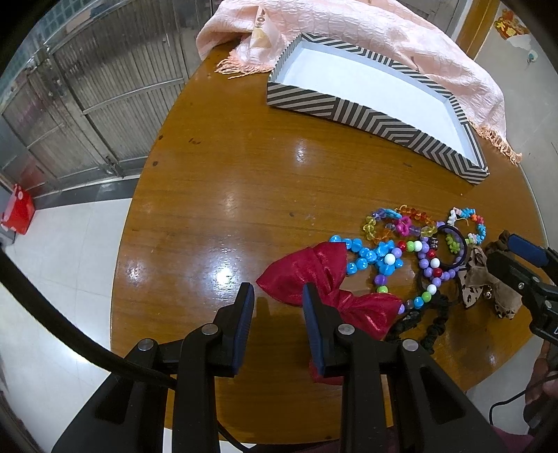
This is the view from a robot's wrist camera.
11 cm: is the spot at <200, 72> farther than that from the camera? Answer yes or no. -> yes
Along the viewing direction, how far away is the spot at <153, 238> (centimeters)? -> 16.6 cm
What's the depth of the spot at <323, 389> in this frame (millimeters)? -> 133 mm
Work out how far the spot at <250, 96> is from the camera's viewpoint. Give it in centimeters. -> 23.7 cm
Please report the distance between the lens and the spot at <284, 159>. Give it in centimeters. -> 20.1 cm
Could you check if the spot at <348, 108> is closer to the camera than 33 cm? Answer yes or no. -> yes
